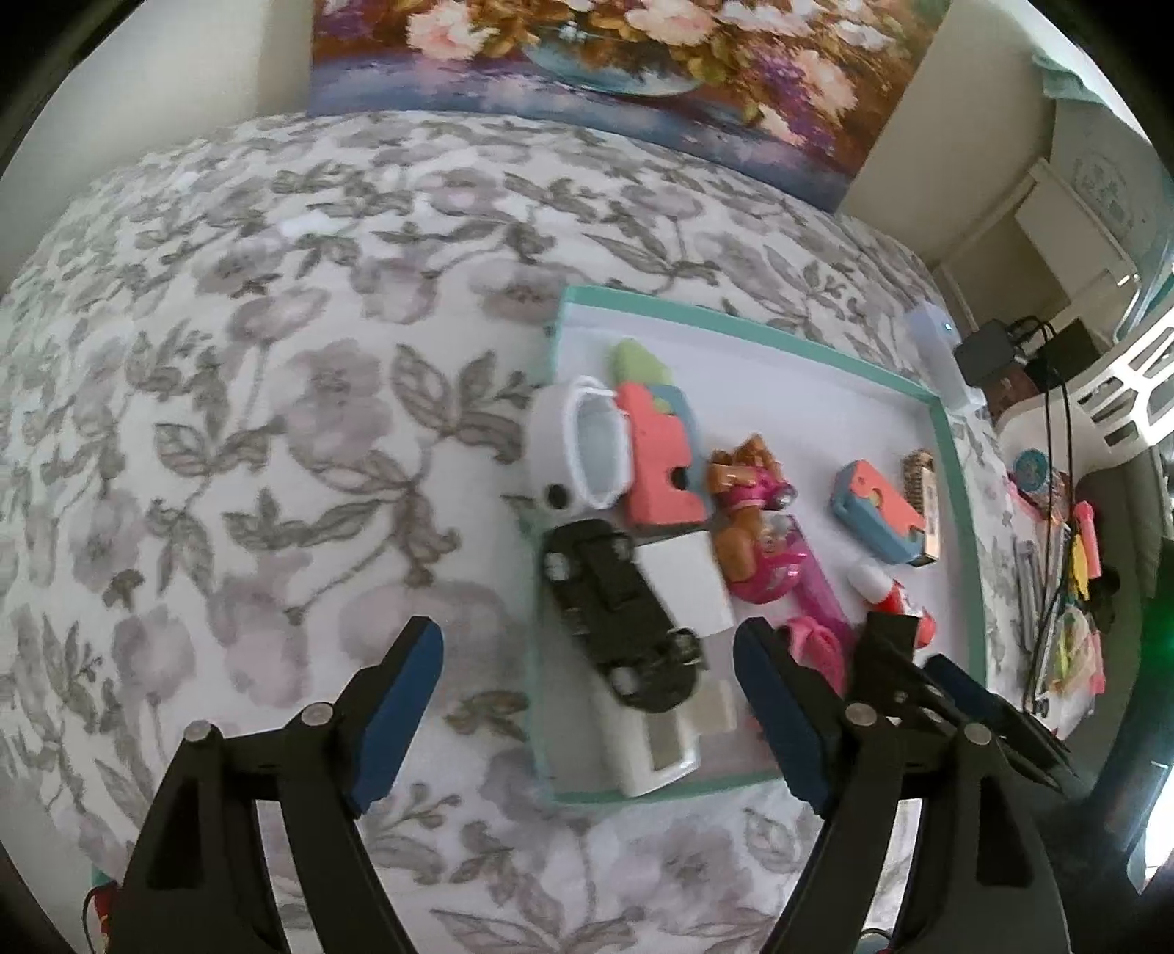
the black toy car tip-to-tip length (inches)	2.9
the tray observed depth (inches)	10.0
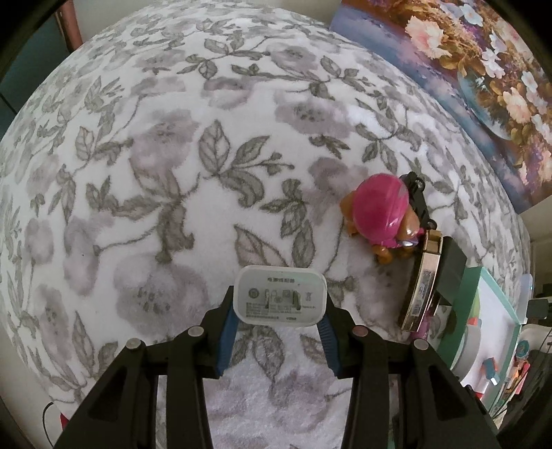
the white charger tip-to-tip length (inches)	1.5
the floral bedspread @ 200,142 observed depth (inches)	5.7
